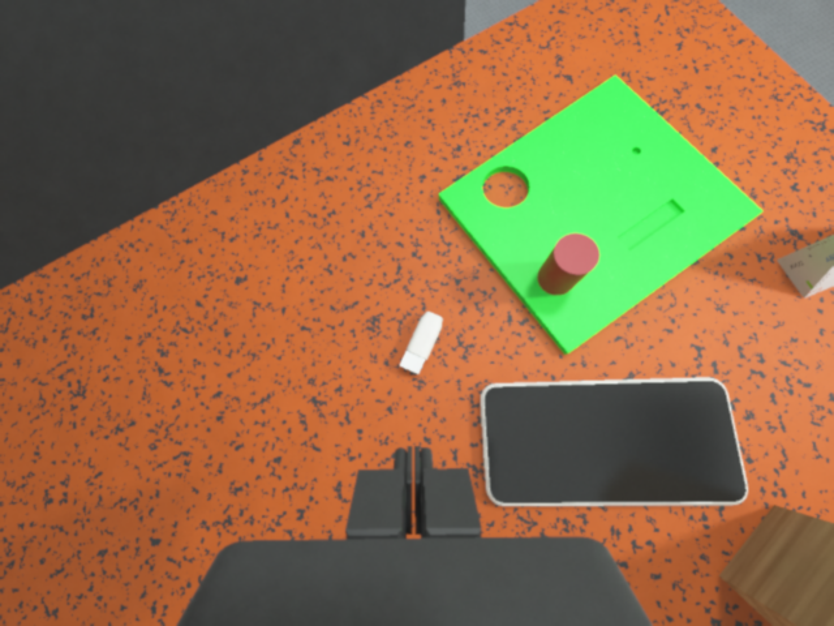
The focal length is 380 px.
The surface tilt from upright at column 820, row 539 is 0°.
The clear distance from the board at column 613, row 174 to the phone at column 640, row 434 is 0.02 m.
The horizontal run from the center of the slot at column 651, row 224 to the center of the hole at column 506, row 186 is 0.11 m.
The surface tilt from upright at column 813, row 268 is 0°.
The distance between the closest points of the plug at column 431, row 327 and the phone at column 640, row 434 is 0.04 m.
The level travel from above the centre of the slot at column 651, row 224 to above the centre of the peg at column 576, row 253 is 0.08 m.
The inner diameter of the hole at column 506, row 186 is 0.04 m.
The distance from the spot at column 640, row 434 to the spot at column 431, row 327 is 0.15 m.
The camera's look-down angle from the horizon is 76°.
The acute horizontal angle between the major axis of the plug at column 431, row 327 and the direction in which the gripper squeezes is 65°.
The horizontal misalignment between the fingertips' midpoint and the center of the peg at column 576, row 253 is 0.14 m.
